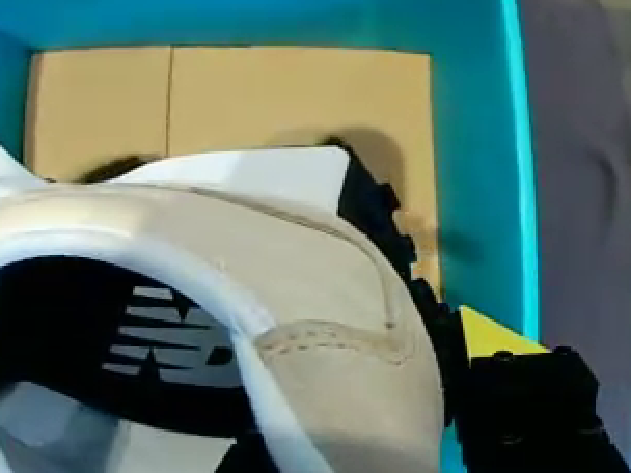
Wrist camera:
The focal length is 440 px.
- Next: the shoebox at pixel (490, 140) or the spot at pixel (241, 140), which is closer to the camera?
[A] the spot at pixel (241, 140)
[B] the shoebox at pixel (490, 140)
- B
- What's the as-the-crow-flies distance from the spot at pixel (275, 11) to the shoebox at pixel (490, 140)?
[A] 15.8 centimetres
[B] 32.3 centimetres
- A
- Which is farther away in this picture, the spot at pixel (484, 38) or the spot at pixel (580, 341)?
[A] the spot at pixel (580, 341)
[B] the spot at pixel (484, 38)
- A
- How far is the spot at pixel (580, 341) located from the spot at pixel (515, 84)?
[A] 28.8 centimetres
[B] 10.1 centimetres
[C] 17.1 centimetres
- A
- Compute the depth of the spot at pixel (441, 175) in camera coordinates.
[A] 111.2 centimetres
[B] 32.1 centimetres
[C] 59.7 centimetres
- B
- What's the z-distance of the spot at pixel (536, 48) from the camera?
[A] 32.9 centimetres
[B] 20.1 centimetres
- A
